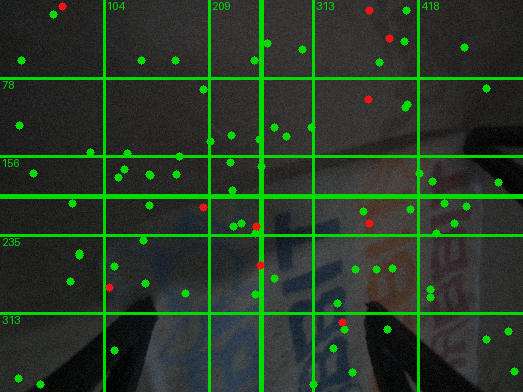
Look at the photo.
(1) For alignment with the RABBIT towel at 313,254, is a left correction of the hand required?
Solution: no
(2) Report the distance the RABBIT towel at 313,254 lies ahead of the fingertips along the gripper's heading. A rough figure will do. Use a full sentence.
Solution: Along the tool axis, the RABBIT towel at 313,254 sits beyond the tool tip by 5 centimetres.
